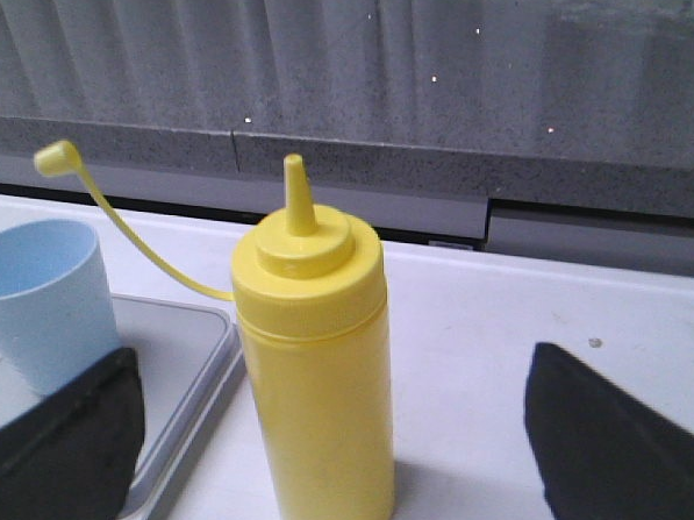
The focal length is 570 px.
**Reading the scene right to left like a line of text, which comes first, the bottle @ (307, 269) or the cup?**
the bottle

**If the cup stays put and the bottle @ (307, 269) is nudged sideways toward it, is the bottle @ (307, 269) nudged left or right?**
left

